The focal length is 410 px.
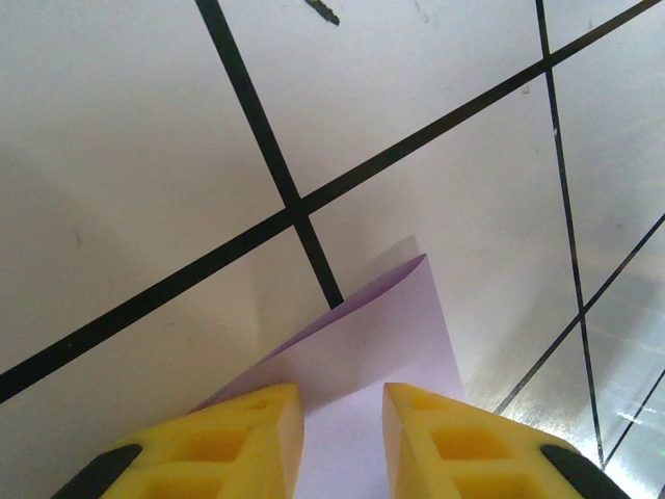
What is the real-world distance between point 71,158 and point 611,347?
223 millimetres

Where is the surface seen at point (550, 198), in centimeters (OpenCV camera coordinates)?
(7.6, -1.9, 14.1)

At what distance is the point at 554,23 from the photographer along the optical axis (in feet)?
0.417

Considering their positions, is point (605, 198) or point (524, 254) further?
point (605, 198)

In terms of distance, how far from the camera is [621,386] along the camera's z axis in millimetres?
207

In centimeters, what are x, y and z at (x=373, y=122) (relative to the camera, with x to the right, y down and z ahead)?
(1.0, -3.0, 9.4)

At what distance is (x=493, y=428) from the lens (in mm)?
70

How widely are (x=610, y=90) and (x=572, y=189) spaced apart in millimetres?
42

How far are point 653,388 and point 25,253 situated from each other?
300 mm

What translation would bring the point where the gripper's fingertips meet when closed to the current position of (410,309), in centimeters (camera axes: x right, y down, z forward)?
(2.0, -1.9, 1.6)

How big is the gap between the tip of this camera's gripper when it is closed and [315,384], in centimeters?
0.6

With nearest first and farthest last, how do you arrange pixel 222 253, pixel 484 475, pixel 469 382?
pixel 484 475, pixel 222 253, pixel 469 382

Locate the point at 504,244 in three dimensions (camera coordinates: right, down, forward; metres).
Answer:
(0.055, -0.002, 0.130)

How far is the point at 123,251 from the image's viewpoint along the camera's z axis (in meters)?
0.069

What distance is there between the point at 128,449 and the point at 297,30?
0.262 ft

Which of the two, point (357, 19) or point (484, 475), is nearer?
point (484, 475)

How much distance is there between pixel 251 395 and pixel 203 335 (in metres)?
0.016

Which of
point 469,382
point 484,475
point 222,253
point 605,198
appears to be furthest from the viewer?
point 605,198

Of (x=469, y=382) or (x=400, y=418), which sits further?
(x=469, y=382)

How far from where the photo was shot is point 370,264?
3.92 inches

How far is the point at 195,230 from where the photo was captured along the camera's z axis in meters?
0.075

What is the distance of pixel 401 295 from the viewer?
107mm

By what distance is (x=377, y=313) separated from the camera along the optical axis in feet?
0.339

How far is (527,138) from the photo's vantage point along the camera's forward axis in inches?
5.05

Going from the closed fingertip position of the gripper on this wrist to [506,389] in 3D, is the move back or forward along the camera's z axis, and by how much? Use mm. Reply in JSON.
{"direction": "forward", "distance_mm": 50}

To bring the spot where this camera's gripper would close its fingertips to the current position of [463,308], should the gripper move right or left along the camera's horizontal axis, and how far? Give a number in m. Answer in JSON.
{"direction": "right", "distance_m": 0.039}

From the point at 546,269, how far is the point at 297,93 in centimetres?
11.2
